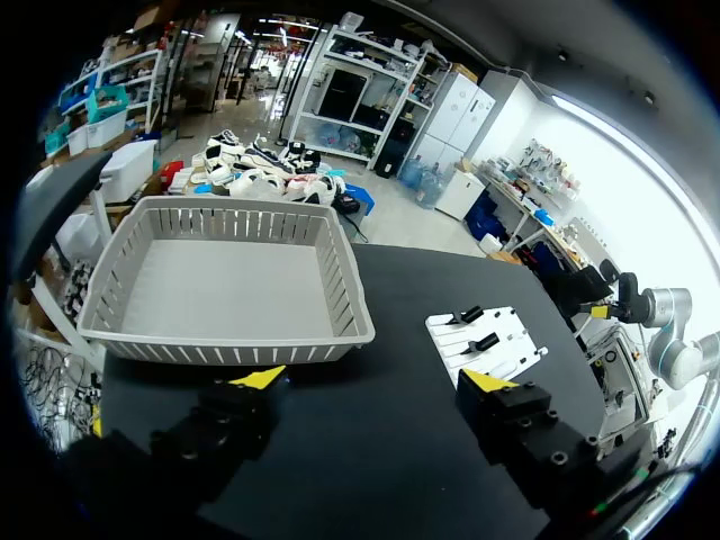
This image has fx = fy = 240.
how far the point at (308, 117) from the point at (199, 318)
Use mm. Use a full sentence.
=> The distance of the point at (308, 117) from the point at (199, 318) is about 2988 mm.
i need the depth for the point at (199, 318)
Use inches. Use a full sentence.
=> The distance from the camera to the point at (199, 318) is 9 in.
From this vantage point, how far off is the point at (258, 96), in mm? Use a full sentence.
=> The point at (258, 96) sits 3103 mm from the camera.
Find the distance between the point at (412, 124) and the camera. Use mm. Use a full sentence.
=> The range from the camera to the point at (412, 124) is 2685 mm.
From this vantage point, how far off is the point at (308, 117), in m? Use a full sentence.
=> Seen from the camera, the point at (308, 117) lies at a depth of 2.30 m.
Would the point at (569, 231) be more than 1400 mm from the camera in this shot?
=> yes
